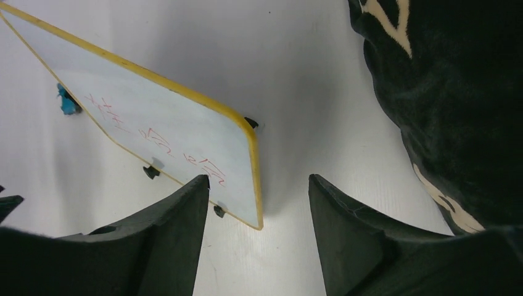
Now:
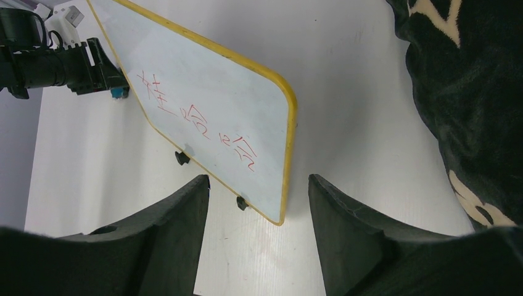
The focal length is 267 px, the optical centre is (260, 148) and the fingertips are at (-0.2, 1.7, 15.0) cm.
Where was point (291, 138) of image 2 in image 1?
[256, 164]
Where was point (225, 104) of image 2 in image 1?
[184, 131]
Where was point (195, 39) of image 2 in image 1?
[137, 71]
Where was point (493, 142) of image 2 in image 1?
[449, 151]
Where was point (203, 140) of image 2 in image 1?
[169, 158]
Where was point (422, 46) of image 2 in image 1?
[377, 47]
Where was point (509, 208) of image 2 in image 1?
[467, 206]
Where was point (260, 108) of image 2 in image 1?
[219, 137]
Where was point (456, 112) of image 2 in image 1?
[414, 117]
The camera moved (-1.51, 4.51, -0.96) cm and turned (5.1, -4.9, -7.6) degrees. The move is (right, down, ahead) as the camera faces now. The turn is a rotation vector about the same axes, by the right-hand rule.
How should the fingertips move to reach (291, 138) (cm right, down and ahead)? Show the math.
In image 1: (256, 164)
Lens distortion: small
Without the rotation = (256, 164) rotated by (-5.1, 4.9, 7.6) degrees = (275, 189)
Shift in y = 189 - 138 = 51 px
Pixels from centre = 189 - 148 = 41 px
Depth = (focal length * move down - pixels from centre * move ahead) / shift = (267 * 4.51 - 41 * (-0.96)) / 51 = (1204.17 - (-39.36)) / 51 = 1243.53 / 51 = 24.4 cm
Right of the camera = (x - centre x) * depth / focal length = (291 - 260) * 24.4 / 267 = 2.8 cm
Down from the camera = (y - centre y) * depth / focal length = (138 - 148) * 24.4 / 267 = -0.9 cm
From the fingertips = (right, down, depth) - fingertips = (2.8, -0.9, 24.4) - (-0.2, 1.7, 15.0) = (3.0, -2.6, 9.4) cm
Between the fingers? no
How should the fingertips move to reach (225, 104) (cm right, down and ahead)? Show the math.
In image 1: (184, 131)
Lens distortion: small
Without the rotation = (184, 131) rotated by (-5.1, 4.9, 7.6) degrees = (210, 147)
Shift in y = 147 - 104 = 43 px
Pixels from centre = 147 - 148 = -1 px
Depth = (focal length * move down - pixels from centre * move ahead) / shift = (267 * 4.51 - (-1) * (-0.96)) / 43 = (1204.17 - 0.96) / 43 = 1203.21 / 43 = 28.0 cm
Right of the camera = (x - centre x) * depth / focal length = (225 - 260) * 28.0 / 267 = -3.7 cm
Down from the camera = (y - centre y) * depth / focal length = (104 - 148) * 28.0 / 267 = -4.6 cm
From the fingertips = (right, down, depth) - fingertips = (-3.7, -4.6, 28.0) - (-0.2, 1.7, 15.0) = (-3.5, -6.3, 13.0) cm
Between the fingers? no
